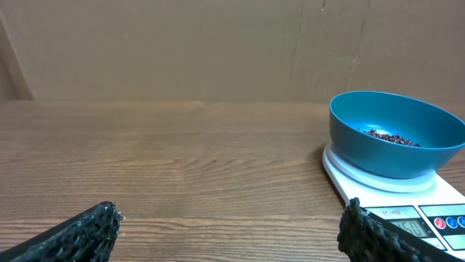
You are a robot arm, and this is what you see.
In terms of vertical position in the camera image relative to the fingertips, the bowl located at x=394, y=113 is further up.
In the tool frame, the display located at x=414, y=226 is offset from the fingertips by 20.9 centimetres right, 14.4 centimetres down and 12.3 centimetres forward.
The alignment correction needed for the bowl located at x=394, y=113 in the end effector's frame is 26.7 centimetres right and 7.2 centimetres down.
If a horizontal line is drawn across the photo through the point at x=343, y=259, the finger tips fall above it.
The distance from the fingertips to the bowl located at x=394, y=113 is 40.2 centimetres.
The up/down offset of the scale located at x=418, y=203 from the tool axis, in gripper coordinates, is 13.7 centimetres down.
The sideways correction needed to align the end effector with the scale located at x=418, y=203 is 23.3 centimetres right.
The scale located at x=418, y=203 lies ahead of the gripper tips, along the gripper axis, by 15.3 centimetres.
